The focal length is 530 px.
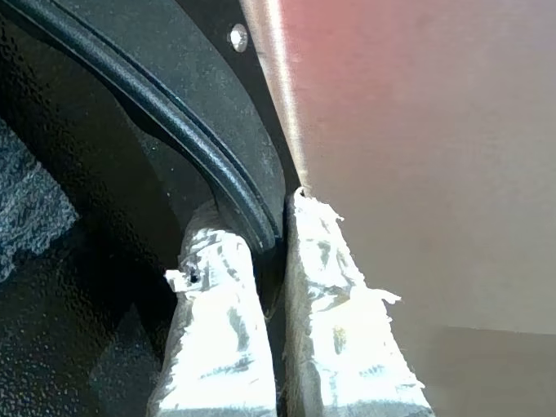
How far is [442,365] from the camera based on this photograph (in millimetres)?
511

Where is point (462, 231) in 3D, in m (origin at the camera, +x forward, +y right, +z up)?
(0.419, 0.140, -0.018)

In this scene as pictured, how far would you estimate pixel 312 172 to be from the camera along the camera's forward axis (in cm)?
44.9

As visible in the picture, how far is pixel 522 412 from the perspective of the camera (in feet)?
1.64

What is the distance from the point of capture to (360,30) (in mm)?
367

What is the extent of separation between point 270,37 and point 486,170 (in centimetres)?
18.0

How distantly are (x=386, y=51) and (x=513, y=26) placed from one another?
76mm

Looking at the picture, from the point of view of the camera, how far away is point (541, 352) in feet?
1.48

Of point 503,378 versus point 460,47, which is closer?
point 460,47

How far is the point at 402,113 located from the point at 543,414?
0.31 metres

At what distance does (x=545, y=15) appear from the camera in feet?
1.04

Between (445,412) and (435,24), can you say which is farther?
(445,412)

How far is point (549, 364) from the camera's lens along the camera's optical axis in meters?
0.46

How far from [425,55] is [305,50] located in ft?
0.28

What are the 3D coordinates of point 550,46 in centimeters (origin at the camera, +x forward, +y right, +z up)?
(32.5, 15.6, 9.3)

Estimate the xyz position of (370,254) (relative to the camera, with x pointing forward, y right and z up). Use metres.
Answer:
(0.472, 0.079, -0.041)

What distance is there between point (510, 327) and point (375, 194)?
160 millimetres

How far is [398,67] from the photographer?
1.215ft

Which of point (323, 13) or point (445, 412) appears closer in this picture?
point (323, 13)

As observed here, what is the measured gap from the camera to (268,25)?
0.39m

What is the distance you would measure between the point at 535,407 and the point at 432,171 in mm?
255
